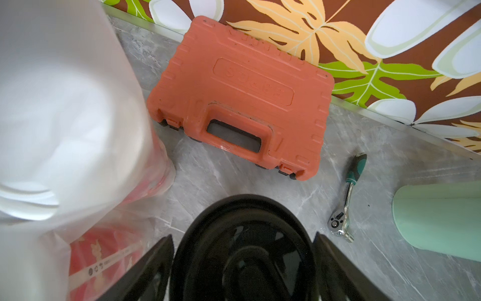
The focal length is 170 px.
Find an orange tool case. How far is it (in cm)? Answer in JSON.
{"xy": [229, 79], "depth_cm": 26.3}
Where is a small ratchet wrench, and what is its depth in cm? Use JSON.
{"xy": [338, 223], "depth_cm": 27.2}
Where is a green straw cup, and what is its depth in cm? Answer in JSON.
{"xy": [436, 211], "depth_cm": 25.2}
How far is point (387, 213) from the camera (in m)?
0.310
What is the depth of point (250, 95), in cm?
26.1
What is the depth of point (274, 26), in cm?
29.2
